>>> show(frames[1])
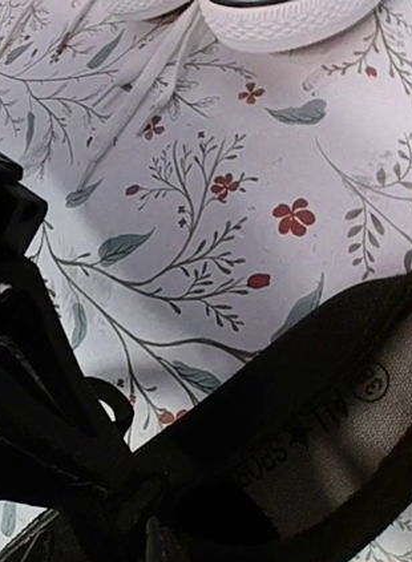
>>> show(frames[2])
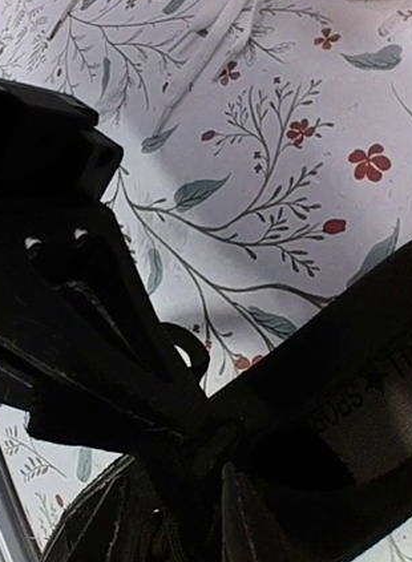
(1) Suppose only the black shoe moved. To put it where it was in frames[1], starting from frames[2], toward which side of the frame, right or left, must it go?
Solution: Left.
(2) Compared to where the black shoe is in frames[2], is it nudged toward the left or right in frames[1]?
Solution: Left.
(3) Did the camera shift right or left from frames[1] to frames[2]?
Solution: Left.
